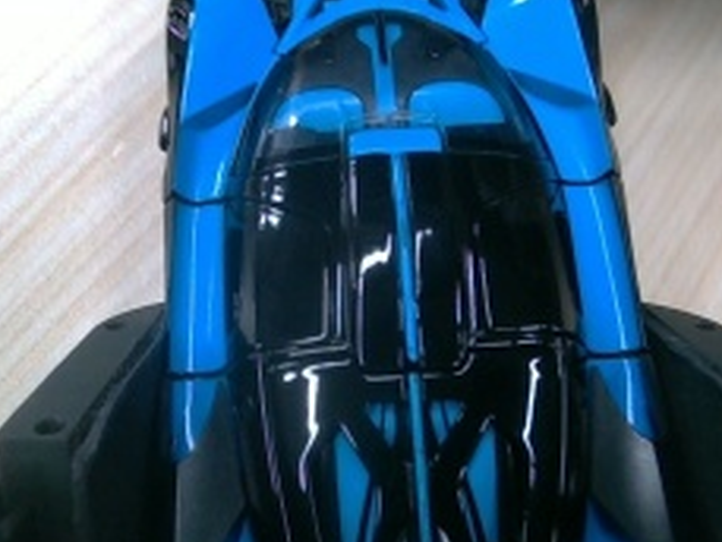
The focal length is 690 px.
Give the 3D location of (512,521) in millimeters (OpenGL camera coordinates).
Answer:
(15, -26, -69)

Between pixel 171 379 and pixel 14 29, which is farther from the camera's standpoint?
pixel 14 29

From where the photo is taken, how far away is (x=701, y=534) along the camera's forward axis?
0.073 meters

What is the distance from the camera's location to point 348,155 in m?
0.081

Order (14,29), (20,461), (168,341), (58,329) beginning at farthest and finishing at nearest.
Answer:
(14,29), (58,329), (168,341), (20,461)

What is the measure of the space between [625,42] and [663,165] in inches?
1.12

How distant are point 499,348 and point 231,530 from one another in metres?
0.034

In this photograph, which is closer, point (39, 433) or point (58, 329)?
point (39, 433)

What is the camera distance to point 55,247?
120 mm

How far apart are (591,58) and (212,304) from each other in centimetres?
5.9

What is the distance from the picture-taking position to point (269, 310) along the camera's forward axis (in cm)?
7.8

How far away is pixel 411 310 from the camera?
7.4cm

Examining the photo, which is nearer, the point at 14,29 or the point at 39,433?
the point at 39,433

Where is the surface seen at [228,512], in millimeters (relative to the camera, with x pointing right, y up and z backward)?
(-14, -26, -71)

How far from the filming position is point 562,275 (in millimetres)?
80

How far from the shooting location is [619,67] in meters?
0.139

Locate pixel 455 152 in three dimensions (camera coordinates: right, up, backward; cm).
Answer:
(1.1, 1.4, -8.2)

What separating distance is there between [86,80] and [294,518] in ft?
0.334

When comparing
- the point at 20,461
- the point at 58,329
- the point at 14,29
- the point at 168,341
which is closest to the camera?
the point at 20,461

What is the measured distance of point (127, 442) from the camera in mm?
71

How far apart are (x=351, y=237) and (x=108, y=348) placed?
0.103ft

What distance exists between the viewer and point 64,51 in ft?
0.447

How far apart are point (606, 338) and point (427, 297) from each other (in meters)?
0.022
